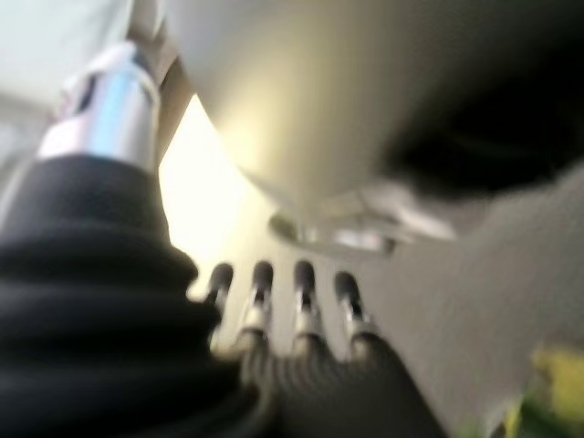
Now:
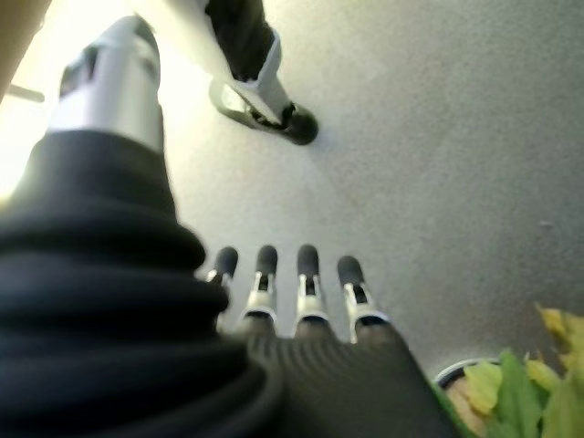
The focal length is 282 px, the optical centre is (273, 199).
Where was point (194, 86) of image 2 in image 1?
[241, 215]
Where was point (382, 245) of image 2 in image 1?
[409, 302]
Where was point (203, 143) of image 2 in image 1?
[253, 252]
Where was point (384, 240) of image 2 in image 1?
[409, 298]
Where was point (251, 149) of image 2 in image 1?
[288, 248]
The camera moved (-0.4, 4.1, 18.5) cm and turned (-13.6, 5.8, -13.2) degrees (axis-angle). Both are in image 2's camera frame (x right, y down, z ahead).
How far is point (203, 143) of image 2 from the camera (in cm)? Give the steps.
Match in image 1: (253, 252)
Lens distortion: small
With the camera's turn undone = (253, 252) rotated by (13.6, -5.8, 13.2) degrees = (221, 176)
Parallax in y = 176 - 143 = 33 px
Pixels from centre = 176 - 199 = -23 px
Depth = (focal length * move down - pixels from centre * move ahead) / parallax = (282 * 4.1 - (-23) * 18.5) / 33 = (1156.2 - (-425.5)) / 33 = 1581.7 / 33 = 47.9 cm
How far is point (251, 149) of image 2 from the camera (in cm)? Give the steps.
Match in image 1: (288, 248)
Lens distortion: small
With the camera's turn undone = (288, 248) rotated by (13.6, -5.8, 13.2) degrees = (256, 180)
Parallax in y = 180 - 149 = 31 px
Pixels from centre = 180 - 199 = -19 px
Depth = (focal length * move down - pixels from centre * move ahead) / parallax = (282 * 4.1 - (-19) * 18.5) / 31 = (1156.2 - (-351.5)) / 31 = 1507.7 / 31 = 48.6 cm
